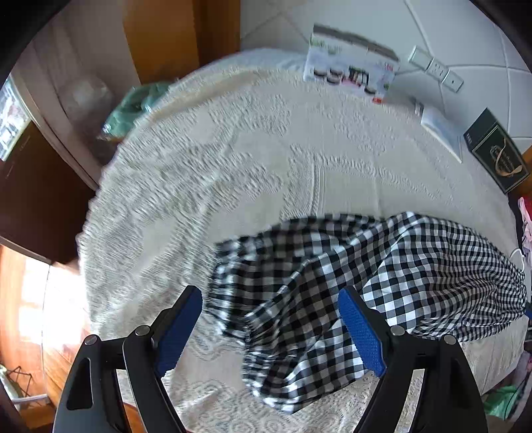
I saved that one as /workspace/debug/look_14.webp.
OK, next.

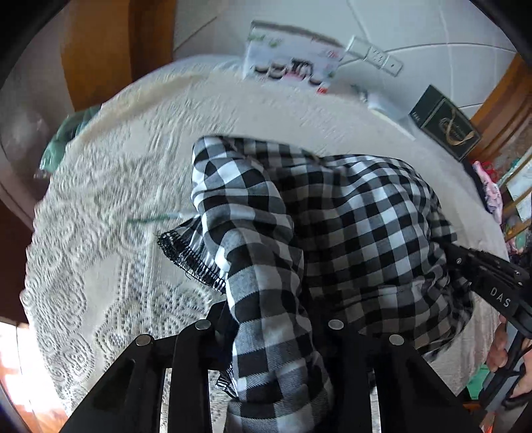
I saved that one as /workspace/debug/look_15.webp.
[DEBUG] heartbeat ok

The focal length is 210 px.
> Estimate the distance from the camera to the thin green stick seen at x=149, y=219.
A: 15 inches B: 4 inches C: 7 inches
C
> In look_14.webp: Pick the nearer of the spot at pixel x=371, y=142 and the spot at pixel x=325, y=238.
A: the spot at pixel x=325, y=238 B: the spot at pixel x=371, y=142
A
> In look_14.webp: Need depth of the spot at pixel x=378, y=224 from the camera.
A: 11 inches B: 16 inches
A
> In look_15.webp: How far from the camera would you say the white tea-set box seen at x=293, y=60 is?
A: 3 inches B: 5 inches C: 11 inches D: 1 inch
C
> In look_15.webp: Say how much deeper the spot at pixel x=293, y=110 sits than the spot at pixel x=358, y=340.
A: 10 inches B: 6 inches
A
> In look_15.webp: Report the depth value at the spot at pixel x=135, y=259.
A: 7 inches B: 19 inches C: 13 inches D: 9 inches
A
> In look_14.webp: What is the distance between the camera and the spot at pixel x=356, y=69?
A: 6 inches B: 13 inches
B
